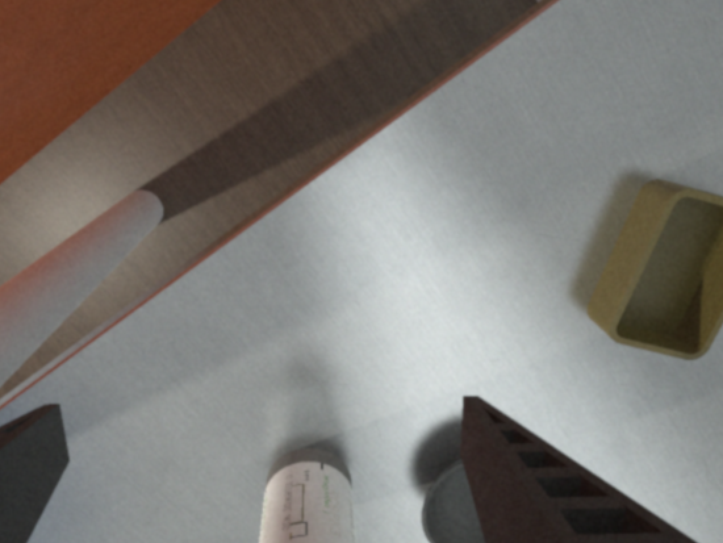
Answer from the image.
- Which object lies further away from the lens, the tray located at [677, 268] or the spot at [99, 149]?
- The spot at [99, 149]
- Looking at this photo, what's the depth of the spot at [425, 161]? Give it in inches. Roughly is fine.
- 13 in
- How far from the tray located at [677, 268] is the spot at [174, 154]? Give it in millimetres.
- 1093 mm
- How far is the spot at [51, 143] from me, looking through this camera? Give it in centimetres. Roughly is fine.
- 122 cm
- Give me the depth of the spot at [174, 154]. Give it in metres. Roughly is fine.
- 1.25 m
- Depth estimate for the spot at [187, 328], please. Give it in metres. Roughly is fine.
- 0.37 m
